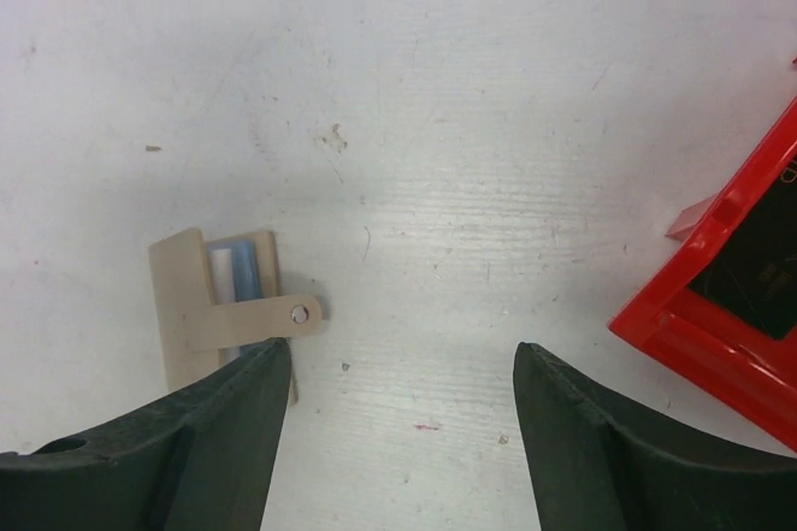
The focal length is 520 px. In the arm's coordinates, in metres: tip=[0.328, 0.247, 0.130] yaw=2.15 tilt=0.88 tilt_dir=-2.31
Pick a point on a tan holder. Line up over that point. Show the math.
Tan holder: at (202, 328)
Spot straight below the gripper: (475, 316)
Offset right in the picture ≈ -0.137 m
Offset up in the picture ≈ -0.007 m
Picture right, in the arm's axes = (cos(yaw), sin(yaw)) = (cos(2.15), sin(2.15)) = (-0.547, 0.837)
Picture up, in the arm's axes = (-sin(yaw), cos(yaw)) = (-0.837, -0.547)
Move = offset right × picture right + offset up × picture up = -0.137 × (-0.547, 0.837) + (-0.007) × (-0.837, -0.547) = (0.081, -0.111) m
New position = tip + move = (0.328, 0.247) + (0.081, -0.111) = (0.409, 0.136) m
Length of the move = √(0.081² + (-0.111)²) = 0.137 m
Lined up before the move (within 0.02 m)? 0.137 ≥ 0.02, so no
